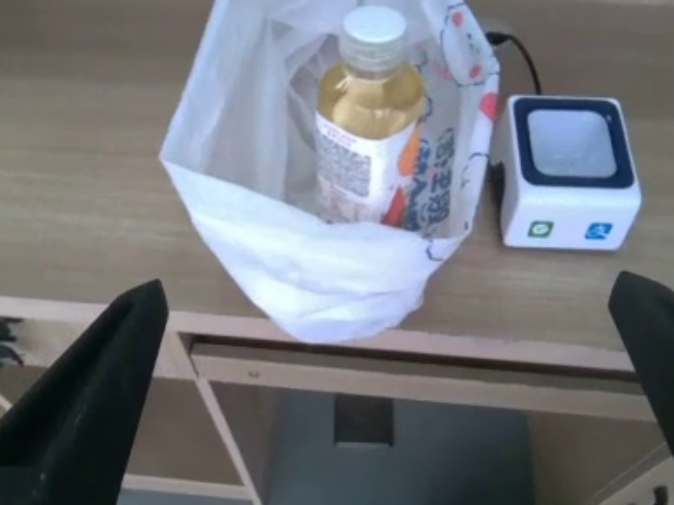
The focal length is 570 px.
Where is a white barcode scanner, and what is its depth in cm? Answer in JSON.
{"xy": [572, 168], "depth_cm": 43.6}
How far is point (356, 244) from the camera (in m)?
0.362
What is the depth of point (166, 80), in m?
0.587
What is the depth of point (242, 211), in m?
0.363
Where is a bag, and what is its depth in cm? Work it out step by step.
Location: (296, 241)
Endpoints: (166, 169), (485, 169)
Apparent size = 485 - 166 = 319 px
Actual size ≈ 21.8 cm
Distance = focal length × actual size / apparent size = 570 × 21.8 / 319 = 39.0 cm
